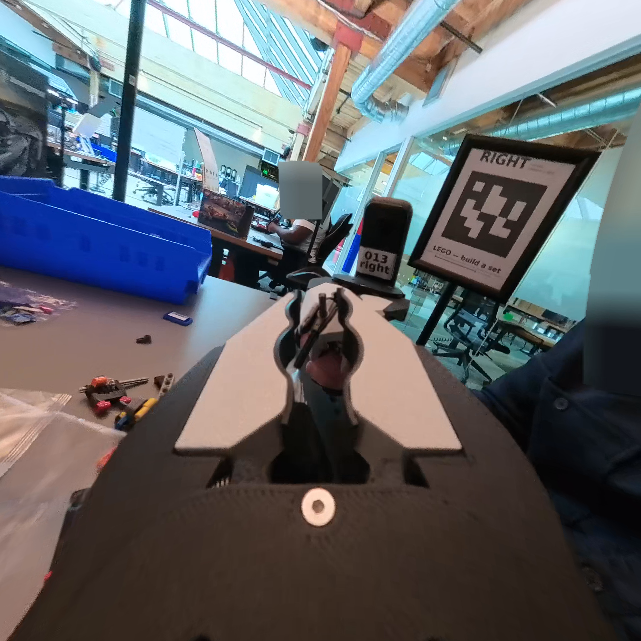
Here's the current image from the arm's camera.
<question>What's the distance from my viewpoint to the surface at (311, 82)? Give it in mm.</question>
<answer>4839 mm.</answer>
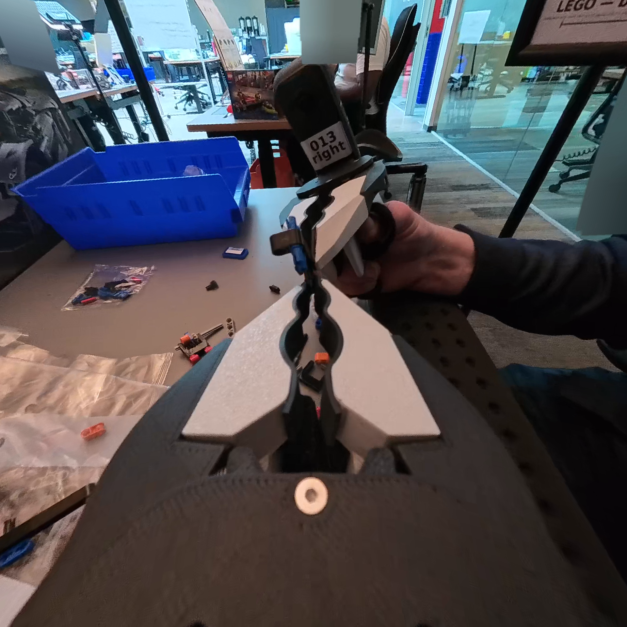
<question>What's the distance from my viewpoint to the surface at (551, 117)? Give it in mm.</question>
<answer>2995 mm.</answer>
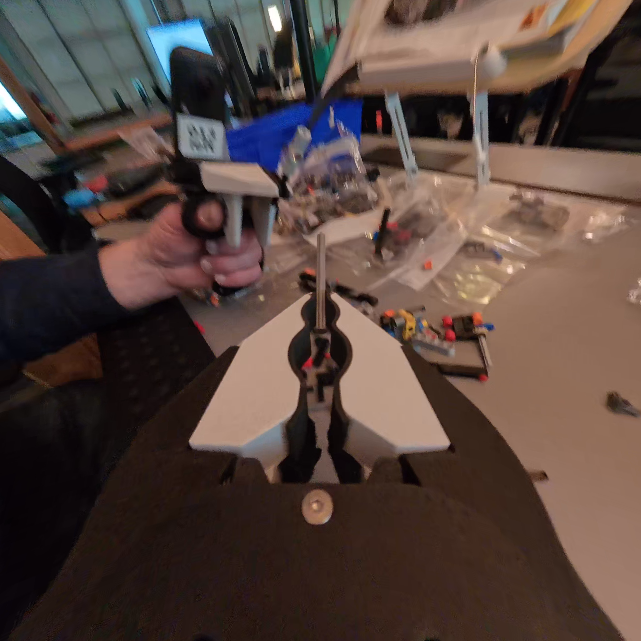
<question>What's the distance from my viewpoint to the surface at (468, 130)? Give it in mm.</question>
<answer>1828 mm.</answer>
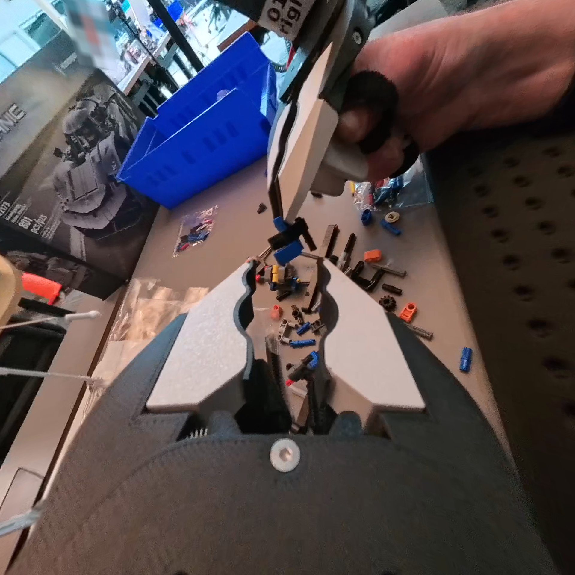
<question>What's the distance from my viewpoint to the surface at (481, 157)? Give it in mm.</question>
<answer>196 mm.</answer>
